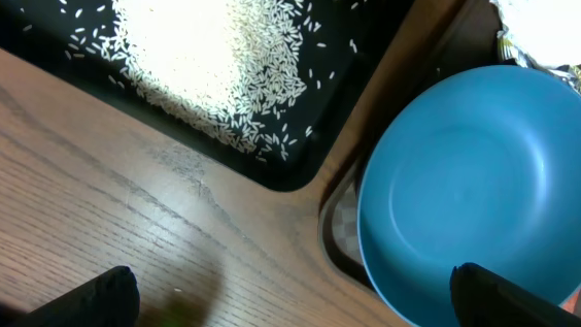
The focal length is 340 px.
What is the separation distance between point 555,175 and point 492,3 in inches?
5.90

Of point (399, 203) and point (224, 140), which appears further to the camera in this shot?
point (399, 203)

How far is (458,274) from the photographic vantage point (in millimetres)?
92

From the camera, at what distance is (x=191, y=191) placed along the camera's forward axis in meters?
0.26

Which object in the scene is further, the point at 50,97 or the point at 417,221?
the point at 417,221

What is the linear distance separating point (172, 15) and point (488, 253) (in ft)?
1.05

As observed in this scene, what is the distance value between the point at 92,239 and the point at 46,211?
0.04 m

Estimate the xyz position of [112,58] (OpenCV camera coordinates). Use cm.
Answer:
(-12.6, -7.5, 23.7)

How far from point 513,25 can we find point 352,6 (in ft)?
0.42

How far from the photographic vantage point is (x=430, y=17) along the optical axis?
26.0cm

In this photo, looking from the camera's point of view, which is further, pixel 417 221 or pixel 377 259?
pixel 417 221

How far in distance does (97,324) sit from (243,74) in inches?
7.87

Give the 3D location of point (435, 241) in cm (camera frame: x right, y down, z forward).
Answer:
(12.4, 6.7, 28.6)

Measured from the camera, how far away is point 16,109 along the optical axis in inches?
9.30

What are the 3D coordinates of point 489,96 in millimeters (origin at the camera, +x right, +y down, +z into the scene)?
(157, -53, 261)

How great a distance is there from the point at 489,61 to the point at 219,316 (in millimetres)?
304

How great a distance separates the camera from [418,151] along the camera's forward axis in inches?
10.66

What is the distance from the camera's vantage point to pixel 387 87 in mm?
264

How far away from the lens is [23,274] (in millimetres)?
252

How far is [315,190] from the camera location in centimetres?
26.9

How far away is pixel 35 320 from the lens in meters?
0.06
